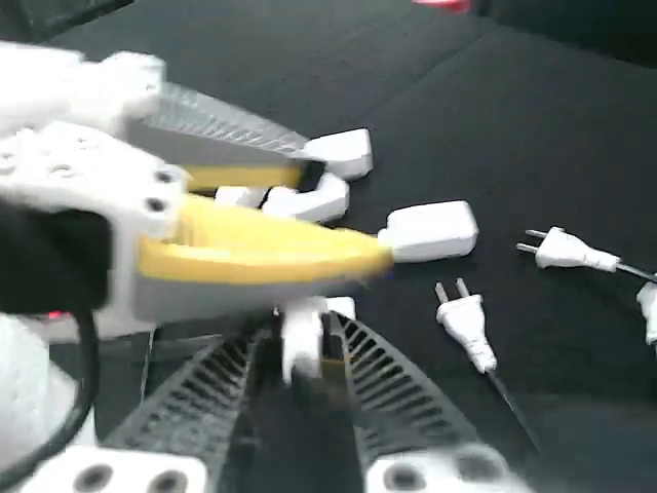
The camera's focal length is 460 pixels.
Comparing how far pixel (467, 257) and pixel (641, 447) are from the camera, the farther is pixel (467, 257).
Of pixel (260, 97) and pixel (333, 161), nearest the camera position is pixel (333, 161).
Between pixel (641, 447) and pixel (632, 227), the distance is 131 millimetres.
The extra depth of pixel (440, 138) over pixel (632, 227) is 69 millimetres.
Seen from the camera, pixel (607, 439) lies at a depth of 211 millimetres.
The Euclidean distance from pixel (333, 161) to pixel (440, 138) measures 85 millimetres.
